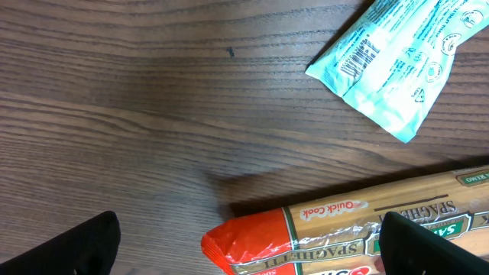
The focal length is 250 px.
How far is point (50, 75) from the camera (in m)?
0.187
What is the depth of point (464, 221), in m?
0.179
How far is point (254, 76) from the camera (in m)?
0.187
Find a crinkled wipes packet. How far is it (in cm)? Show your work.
Location: (384, 67)
Edges: (364, 14), (448, 73)
Size in pixels = sqrt((448 - 364)^2 + (73 - 14)^2) = 103 px
Physical size ≈ 6.7 cm
Depth = focal length * physical size / size in pixels = 250 * 6.7 / 103 = 16.3 cm
